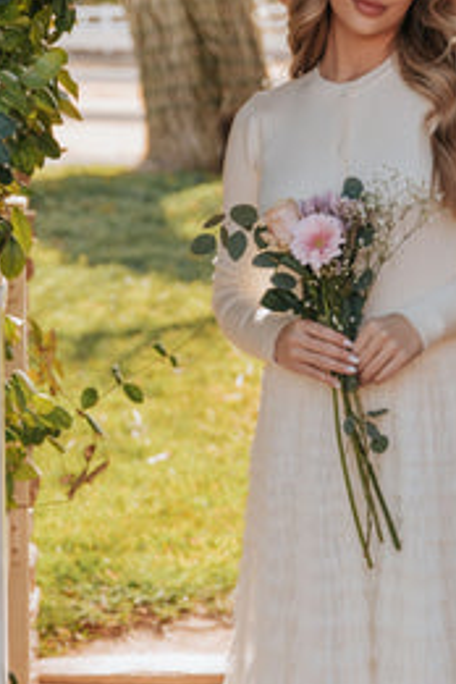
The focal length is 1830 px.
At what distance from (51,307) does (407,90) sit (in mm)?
6866

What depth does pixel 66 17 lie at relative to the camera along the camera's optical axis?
3.14 m

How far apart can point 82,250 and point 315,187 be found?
26.3 feet

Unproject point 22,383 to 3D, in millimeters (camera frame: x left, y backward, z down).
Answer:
(424, -3811, 86)

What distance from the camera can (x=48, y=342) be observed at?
13.9 feet

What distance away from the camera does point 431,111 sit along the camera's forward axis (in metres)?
3.18

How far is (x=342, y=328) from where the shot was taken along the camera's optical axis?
3063mm

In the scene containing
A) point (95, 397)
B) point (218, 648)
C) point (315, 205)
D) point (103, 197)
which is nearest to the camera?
point (315, 205)

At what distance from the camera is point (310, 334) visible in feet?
10.0

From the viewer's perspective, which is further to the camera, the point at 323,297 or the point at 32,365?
the point at 32,365

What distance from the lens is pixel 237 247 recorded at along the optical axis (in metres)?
3.06

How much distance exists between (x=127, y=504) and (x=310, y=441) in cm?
408

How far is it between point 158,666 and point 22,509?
1.45 meters

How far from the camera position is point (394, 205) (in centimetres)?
311

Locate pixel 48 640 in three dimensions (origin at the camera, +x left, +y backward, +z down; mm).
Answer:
(561, -5795, 937)

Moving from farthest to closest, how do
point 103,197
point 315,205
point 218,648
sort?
point 103,197 → point 218,648 → point 315,205

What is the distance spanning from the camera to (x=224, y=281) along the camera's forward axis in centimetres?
335

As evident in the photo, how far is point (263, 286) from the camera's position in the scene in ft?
11.2

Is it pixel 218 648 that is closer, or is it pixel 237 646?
pixel 237 646

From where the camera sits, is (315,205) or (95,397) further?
(95,397)

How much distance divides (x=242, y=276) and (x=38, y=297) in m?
6.84

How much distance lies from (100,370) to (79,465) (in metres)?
1.53

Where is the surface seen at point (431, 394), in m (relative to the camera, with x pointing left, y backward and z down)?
(-0.36, -3.19, 0.09)
